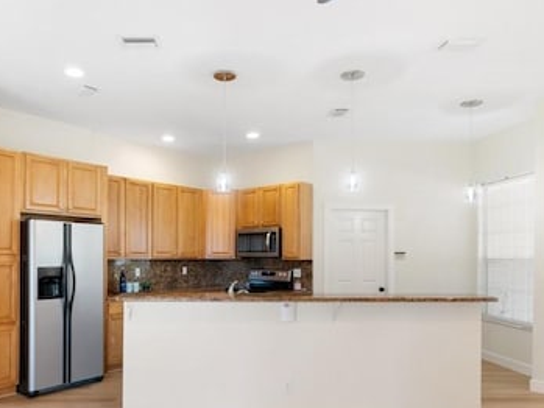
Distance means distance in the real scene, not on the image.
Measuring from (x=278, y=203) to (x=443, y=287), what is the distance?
242cm

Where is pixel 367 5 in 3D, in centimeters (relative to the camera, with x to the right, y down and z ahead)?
(55, -118, 300)

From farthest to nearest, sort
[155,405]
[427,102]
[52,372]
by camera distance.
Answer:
[427,102] > [52,372] > [155,405]

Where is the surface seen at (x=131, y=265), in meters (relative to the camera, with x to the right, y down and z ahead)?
(-1.89, 0.83, 5.81)

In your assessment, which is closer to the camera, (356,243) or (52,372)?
(52,372)

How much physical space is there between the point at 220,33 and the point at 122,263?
3.53 m

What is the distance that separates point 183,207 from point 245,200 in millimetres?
895

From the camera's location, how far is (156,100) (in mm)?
4479

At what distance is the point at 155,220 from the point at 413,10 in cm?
388

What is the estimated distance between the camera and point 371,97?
15.5 ft

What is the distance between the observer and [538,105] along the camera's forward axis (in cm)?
513

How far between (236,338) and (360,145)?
3.66 metres

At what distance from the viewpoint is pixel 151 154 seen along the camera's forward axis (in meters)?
6.19

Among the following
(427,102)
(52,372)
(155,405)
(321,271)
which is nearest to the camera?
(155,405)

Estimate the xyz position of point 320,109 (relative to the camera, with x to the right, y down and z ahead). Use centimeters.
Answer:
(47, -97, 502)

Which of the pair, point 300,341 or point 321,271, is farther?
point 321,271

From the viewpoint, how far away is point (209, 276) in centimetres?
670

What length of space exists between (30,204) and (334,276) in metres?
3.79

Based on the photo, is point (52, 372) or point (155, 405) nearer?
point (155, 405)

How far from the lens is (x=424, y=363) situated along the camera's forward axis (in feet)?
12.1

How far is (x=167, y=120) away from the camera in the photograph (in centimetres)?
515

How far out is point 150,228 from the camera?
5730 millimetres

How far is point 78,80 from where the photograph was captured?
3.89 m
